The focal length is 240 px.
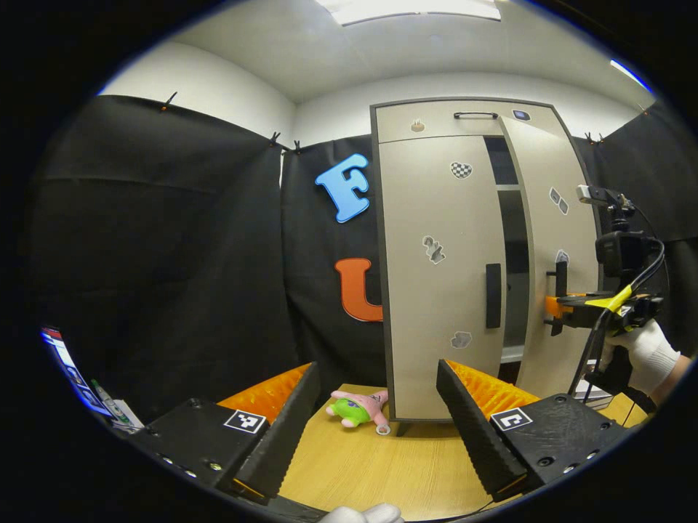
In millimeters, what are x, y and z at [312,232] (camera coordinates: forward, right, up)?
(989, -160, 143)

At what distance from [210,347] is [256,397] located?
29.55 inches

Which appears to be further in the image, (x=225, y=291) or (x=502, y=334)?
(x=225, y=291)

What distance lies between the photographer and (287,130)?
135.7 cm

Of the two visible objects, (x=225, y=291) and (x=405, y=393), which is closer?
(x=405, y=393)

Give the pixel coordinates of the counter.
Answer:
(384, 465)

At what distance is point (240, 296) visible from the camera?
2.611 feet

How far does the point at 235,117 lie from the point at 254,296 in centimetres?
109.6

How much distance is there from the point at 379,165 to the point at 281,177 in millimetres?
699

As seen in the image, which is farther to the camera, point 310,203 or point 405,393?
point 310,203

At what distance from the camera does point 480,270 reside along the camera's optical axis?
1.337 ft

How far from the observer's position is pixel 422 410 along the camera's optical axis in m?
0.44

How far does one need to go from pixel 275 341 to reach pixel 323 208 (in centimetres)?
67.4

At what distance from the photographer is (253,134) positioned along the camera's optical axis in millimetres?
812

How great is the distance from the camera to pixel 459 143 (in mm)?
409

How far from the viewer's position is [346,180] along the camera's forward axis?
94.1 centimetres

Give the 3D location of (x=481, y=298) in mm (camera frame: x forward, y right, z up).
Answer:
(408, 265, -86)

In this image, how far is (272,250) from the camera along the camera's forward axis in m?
0.95
